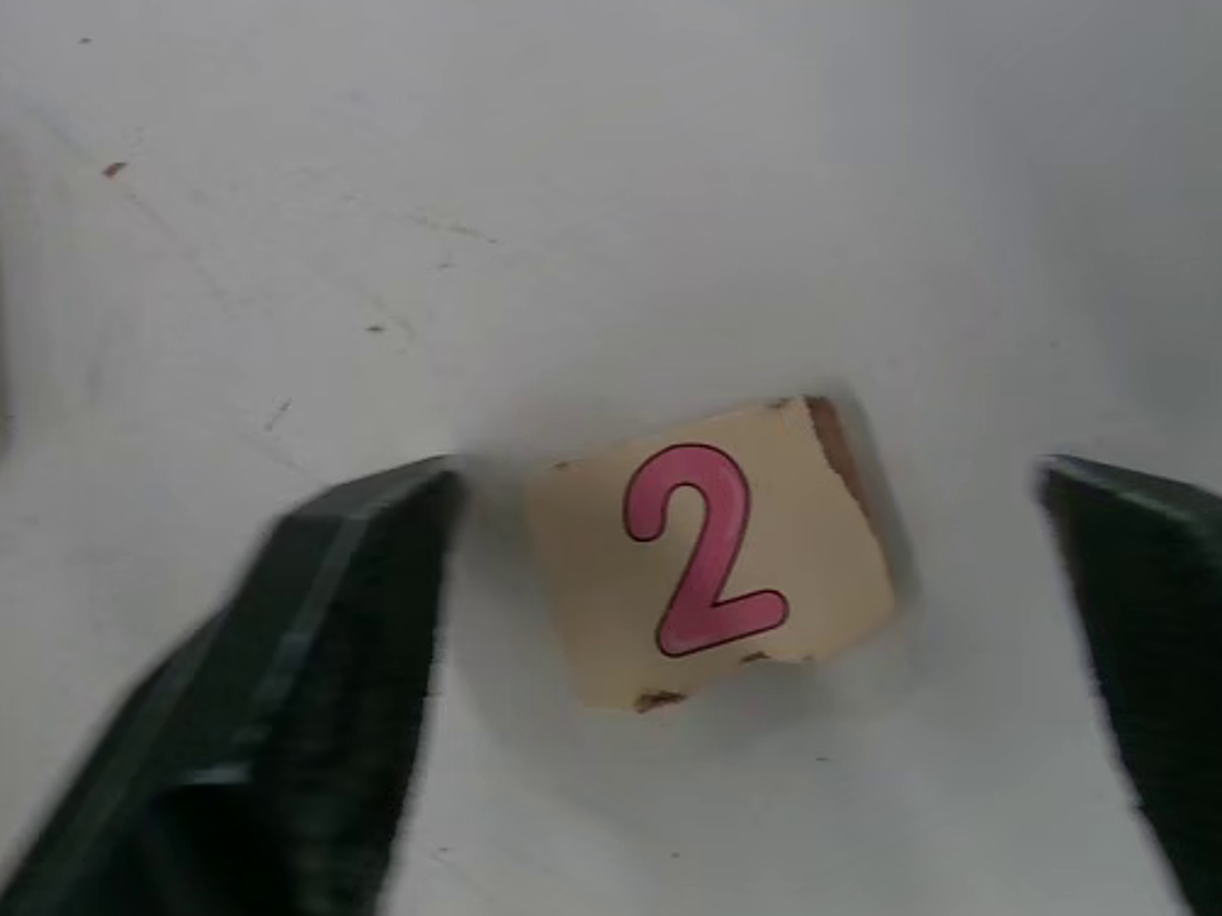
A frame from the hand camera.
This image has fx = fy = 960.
Can you estimate how wide the small wooden tile at 705,550 actually is, in millimetres? Roughly is fine. Reply in plain English.
Around 35 mm, I'd say.
